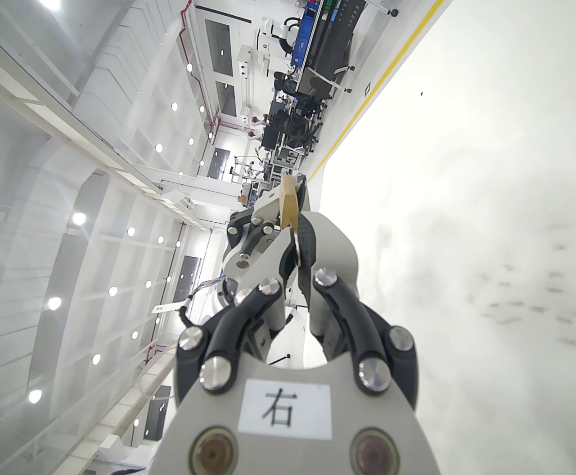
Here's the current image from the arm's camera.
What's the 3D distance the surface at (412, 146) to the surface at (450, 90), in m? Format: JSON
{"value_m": 0.07}
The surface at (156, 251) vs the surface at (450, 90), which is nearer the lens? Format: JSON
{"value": "surface at (450, 90)"}
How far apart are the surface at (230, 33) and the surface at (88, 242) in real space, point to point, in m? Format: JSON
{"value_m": 5.20}
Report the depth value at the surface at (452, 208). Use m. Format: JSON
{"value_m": 0.20}
